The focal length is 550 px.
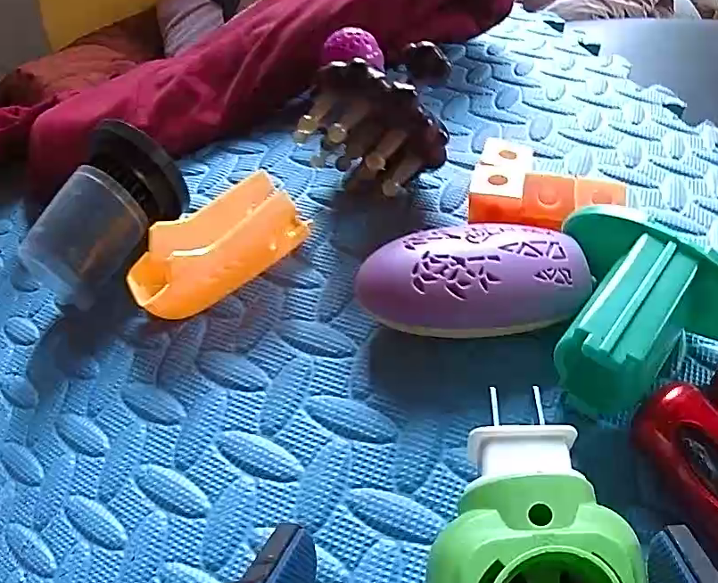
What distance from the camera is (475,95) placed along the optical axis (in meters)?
0.290

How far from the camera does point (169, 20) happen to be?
2.203 feet

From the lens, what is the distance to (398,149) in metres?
0.204

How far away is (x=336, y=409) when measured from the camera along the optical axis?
0.552 ft

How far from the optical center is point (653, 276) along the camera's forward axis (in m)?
0.141

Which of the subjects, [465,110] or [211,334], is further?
[465,110]

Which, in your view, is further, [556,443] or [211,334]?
[211,334]

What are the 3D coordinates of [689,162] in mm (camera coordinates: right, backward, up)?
(162, -237, 72)

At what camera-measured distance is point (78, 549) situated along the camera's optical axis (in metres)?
0.148

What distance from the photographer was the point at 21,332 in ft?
0.716

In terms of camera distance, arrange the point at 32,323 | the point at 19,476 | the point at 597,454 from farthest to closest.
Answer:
the point at 32,323 > the point at 19,476 > the point at 597,454

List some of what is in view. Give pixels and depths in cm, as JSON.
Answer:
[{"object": "blue foam mat", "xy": [127, 455], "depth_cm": 16.8}]

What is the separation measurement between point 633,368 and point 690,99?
0.896ft

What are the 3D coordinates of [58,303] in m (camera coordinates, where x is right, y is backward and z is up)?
(-0.139, -0.225, 0.000)

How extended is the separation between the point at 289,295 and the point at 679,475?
14.6 centimetres

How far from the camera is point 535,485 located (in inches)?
4.13

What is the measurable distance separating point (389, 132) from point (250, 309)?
3.24 inches

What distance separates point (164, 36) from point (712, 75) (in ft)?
2.173
